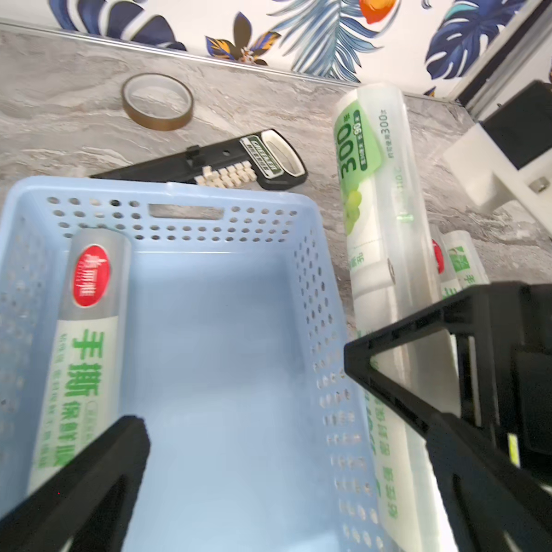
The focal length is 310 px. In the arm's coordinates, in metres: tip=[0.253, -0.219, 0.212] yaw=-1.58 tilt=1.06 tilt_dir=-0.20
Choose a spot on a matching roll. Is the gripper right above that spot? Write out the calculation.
Matching roll: pixel (83, 334)
Spot straight below the gripper: (214, 458)
Gap right in the picture ≈ -0.114 m
Gap up in the picture ≈ 0.076 m
Picture right, in the arm's axes = (cos(yaw), sin(yaw)) = (cos(-1.58), sin(-1.58)) = (-0.009, -1.000)
Picture up, in the arm's axes = (-sin(yaw), cos(yaw)) = (1.000, -0.009)
Move = gap right × picture right + gap up × picture up = -0.114 × (-0.009, -1.000) + 0.076 × (1.000, -0.009) = (0.077, 0.113) m
Goal = tip + move = (0.253, -0.219) + (0.077, 0.113) = (0.330, -0.106) m
Distance to move = √(0.077² + 0.113²) = 0.137 m
Lined up (within 0.02 m)? 0.137 ≥ 0.02, so no
